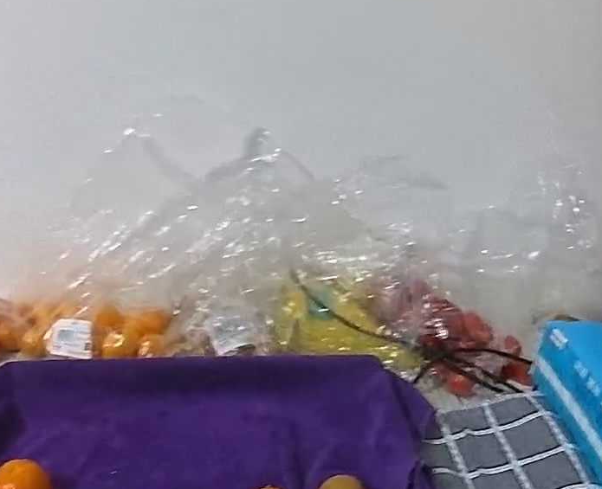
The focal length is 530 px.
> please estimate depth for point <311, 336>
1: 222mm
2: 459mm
2
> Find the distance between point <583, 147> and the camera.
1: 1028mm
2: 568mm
2
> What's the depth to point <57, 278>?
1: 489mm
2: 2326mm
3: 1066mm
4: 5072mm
1
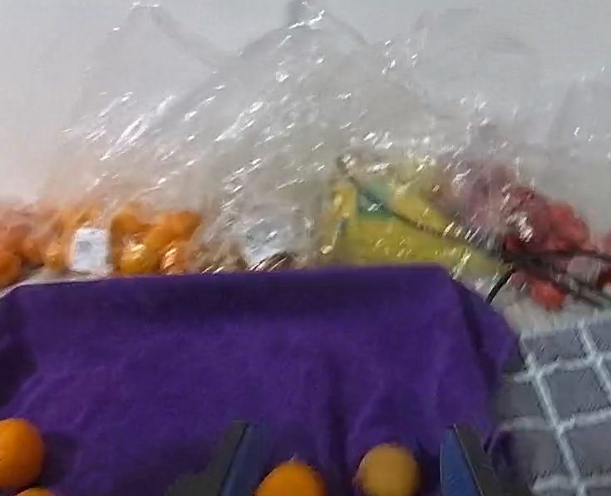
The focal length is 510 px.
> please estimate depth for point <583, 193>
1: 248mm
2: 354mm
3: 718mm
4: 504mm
2
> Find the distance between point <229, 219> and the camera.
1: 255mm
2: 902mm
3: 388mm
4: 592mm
3
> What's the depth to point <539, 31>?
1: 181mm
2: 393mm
2
